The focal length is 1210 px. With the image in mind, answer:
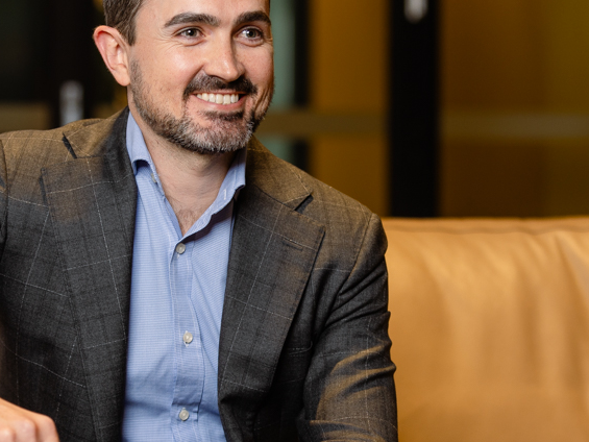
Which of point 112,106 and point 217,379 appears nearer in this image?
point 217,379

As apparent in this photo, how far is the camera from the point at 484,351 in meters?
2.11

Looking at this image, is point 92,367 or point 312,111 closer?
point 92,367

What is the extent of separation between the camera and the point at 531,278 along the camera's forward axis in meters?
2.19

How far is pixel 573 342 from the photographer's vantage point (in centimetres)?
218

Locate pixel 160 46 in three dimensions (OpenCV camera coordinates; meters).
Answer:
(-0.17, -0.22, 1.55)

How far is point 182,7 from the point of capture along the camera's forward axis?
1.53 metres

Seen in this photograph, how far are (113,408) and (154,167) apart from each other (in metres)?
0.33

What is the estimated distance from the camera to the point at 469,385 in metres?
2.08

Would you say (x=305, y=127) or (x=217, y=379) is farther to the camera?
(x=305, y=127)

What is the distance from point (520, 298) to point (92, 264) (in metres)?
0.93

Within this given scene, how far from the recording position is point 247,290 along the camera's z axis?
5.05ft

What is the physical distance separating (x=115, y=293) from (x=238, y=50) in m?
0.35

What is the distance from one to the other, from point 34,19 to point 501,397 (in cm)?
252

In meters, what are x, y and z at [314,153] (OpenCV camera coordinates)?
(0.07, -0.24, 4.43)

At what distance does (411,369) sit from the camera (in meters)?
2.05

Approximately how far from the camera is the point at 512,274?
2181mm

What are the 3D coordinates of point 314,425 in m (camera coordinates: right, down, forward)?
(0.02, 0.25, 1.51)

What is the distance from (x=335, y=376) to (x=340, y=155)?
2948 mm

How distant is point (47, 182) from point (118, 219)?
110 millimetres

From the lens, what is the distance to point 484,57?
4592 mm
